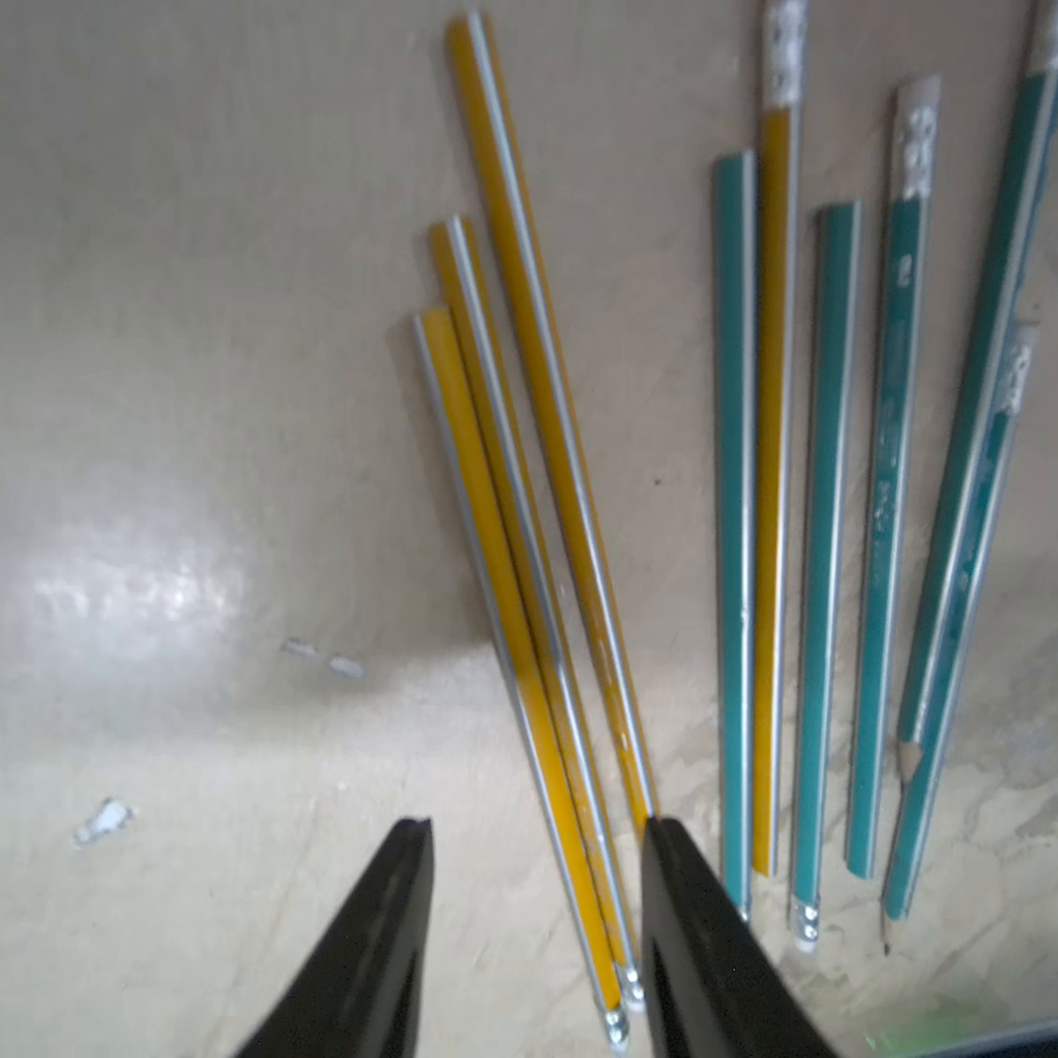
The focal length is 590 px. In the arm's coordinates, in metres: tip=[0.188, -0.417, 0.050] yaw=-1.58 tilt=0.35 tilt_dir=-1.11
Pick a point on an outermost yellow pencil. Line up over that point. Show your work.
Outermost yellow pencil: pixel (437, 339)
Spot straight below the gripper: (500, 727)
Error right in the picture ≈ -0.009 m
Error up in the picture ≈ 0.073 m
Picture right, in the arm's axes = (cos(yaw), sin(yaw)) = (cos(-1.58), sin(-1.58)) = (-0.009, -1.000)
Picture up, in the arm's axes = (-sin(yaw), cos(yaw)) = (1.000, -0.009)
Move = error right · picture right + error up · picture up = -0.009 · (-0.009, -1.000) + 0.073 · (1.000, -0.009) = (0.073, 0.008) m
Goal = tip + move = (0.188, -0.417) + (0.073, 0.008) = (0.261, -0.409) m
Distance to move = √(0.073² + 0.008²) = 0.073 m
Lined up before the move (within 0.02 m)? 0.073 ≥ 0.02, so no
